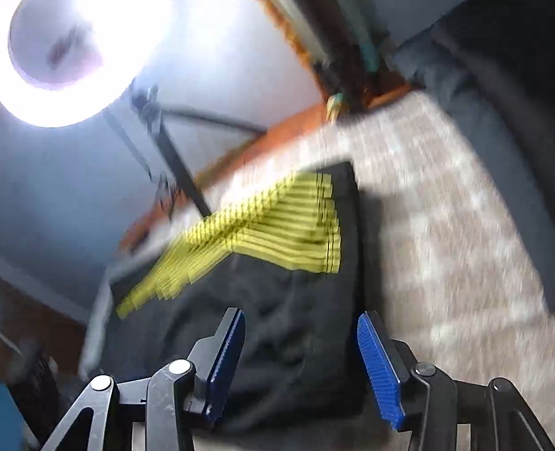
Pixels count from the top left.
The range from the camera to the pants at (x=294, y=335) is 0.157 metres.
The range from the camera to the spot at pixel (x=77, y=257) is 0.838 metres.
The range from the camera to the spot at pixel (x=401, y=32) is 0.210 metres.
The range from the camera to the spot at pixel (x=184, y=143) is 0.414 metres.
